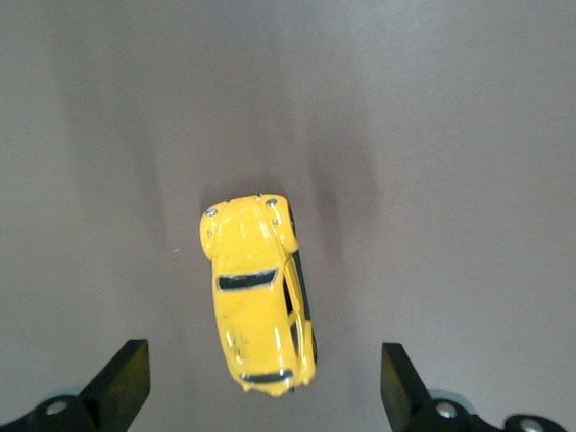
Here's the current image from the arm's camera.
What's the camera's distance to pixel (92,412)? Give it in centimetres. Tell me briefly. Roughly 11.4 cm.
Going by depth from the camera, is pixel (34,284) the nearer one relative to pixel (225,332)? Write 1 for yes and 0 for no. 0
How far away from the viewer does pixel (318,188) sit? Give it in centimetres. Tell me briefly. Estimated at 20.7 cm.
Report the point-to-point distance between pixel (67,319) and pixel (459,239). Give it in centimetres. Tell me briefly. About 22.6 cm, straight-line.
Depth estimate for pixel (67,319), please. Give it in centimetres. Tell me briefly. 23.5 cm, roughly.
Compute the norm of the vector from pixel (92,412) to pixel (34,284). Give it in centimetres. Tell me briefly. Around 15.2 cm, point to point.
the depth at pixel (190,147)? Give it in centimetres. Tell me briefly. Depth: 21.2 cm.
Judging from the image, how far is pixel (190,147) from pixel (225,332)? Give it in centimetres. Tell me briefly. Estimated: 9.7 cm.
